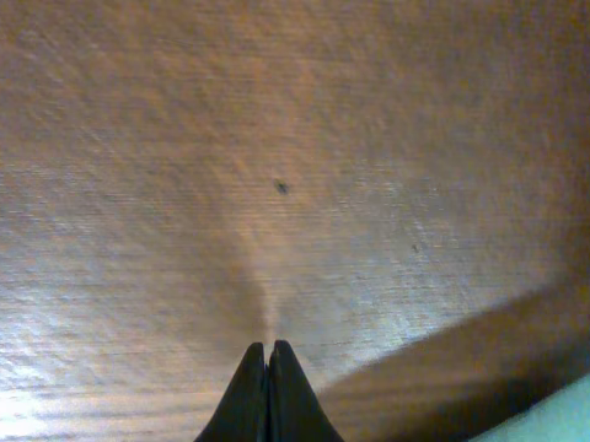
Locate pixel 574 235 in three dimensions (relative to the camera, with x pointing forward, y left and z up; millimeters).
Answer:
(108, -73, -4)

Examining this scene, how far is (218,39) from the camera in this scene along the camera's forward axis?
86 millimetres

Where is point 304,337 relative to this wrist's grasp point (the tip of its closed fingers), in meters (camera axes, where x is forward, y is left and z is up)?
(0.011, -0.009, 0.003)

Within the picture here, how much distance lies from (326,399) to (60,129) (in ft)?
0.319

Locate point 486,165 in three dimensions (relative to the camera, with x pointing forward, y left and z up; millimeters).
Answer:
(100, -47, 14)

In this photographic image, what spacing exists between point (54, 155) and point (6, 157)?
11 mm

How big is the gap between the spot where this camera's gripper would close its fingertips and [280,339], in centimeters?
1.1

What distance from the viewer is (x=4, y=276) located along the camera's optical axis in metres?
0.093

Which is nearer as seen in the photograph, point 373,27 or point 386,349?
point 373,27

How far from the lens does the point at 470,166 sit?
10.0 cm

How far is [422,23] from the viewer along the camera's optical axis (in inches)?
3.54

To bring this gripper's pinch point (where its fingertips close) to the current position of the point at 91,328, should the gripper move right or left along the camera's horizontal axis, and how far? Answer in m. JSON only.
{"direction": "left", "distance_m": 0.046}

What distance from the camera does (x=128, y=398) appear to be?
0.105 metres

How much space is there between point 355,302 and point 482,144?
1.97 inches

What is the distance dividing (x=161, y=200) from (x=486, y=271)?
8.5 centimetres

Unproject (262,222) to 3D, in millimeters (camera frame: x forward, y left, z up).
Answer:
(97, 8, 0)

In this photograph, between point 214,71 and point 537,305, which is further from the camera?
point 537,305

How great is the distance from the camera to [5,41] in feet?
0.266

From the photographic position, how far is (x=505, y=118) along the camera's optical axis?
9.8cm

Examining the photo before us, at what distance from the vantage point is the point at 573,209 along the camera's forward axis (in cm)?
10.6

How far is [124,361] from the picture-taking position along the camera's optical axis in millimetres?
103

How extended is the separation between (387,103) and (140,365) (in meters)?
0.091

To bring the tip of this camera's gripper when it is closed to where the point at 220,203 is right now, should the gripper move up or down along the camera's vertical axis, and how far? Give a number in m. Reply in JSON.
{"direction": "up", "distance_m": 0.038}
